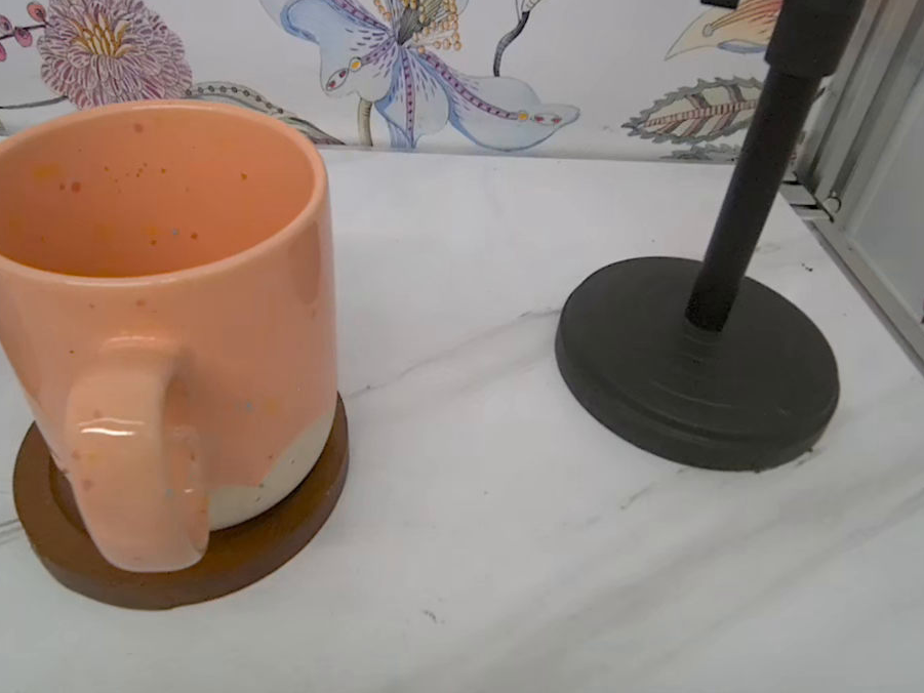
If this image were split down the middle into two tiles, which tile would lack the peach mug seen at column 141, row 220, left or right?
right
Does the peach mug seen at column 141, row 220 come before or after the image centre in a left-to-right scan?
before
